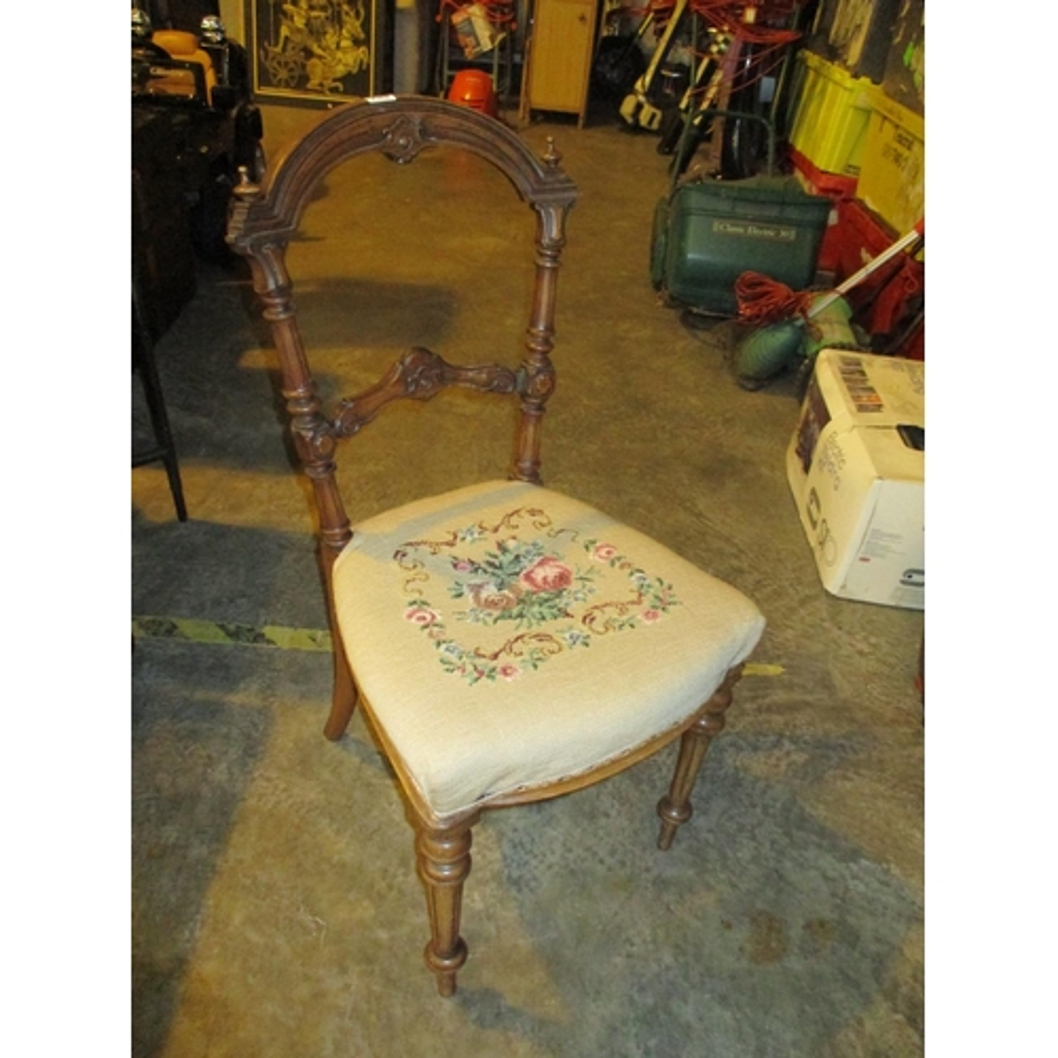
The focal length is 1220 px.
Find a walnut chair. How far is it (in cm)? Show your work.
Pixel: (489, 561)
Opposite edges: (350, 104), (661, 847)
Size in pixels = √((661 − 350)² + (847 − 104)²) = 805 px
Actual size ≈ 88.5 cm
Depth = focal length × actual size / size in pixels = 1220 × 88.5 / 805 = 134.1 cm
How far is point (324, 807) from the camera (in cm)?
164.9
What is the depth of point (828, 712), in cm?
187.2
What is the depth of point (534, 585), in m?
1.403
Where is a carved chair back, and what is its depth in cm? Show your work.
Pixel: (415, 365)
Opposite edges: (331, 563), (420, 98)
Size in pixels = √((420 − 331)² + (563 − 98)²) = 473 px
Actual size ≈ 51.3 cm
Depth = focal length × actual size / size in pixels = 1220 × 51.3 / 473 = 132.3 cm
